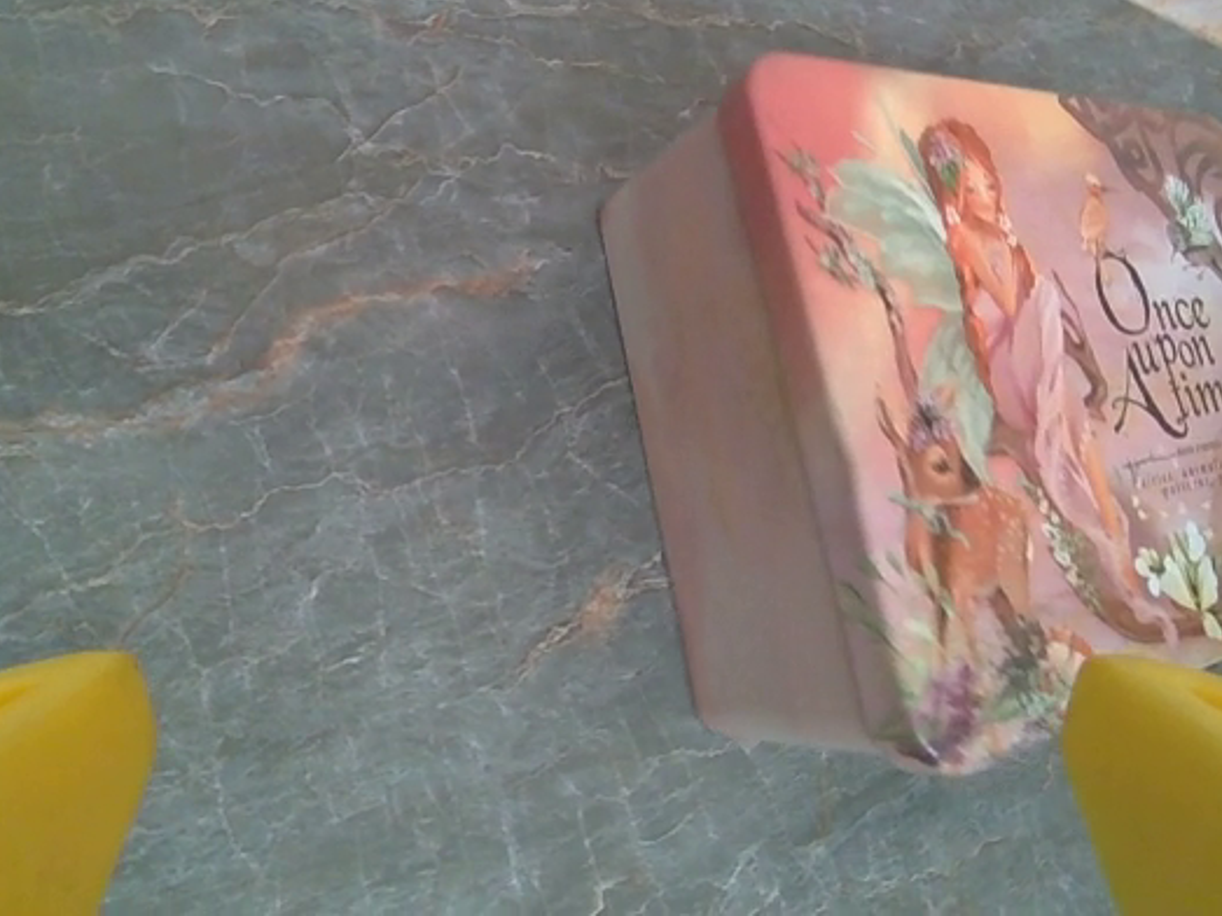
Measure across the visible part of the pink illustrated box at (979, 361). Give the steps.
True size: about 17.5 cm
Endpoints: (922, 76), (1052, 727)
Size in the image = sqrt((1052 - 922)^2 + (727 - 76)^2) = 664 px
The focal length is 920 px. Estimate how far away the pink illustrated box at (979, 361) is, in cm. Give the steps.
Distance from the camera = focal length * true size / size in the image = 920 * 17.5 / 664 = 24.2 cm
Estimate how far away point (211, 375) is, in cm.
23.0
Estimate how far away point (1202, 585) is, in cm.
26.1
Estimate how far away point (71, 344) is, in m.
0.216
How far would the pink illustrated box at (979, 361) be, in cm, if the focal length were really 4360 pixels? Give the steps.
Distance from the camera = focal length * true size / size in the image = 4360 * 17.5 / 664 = 114.9 cm
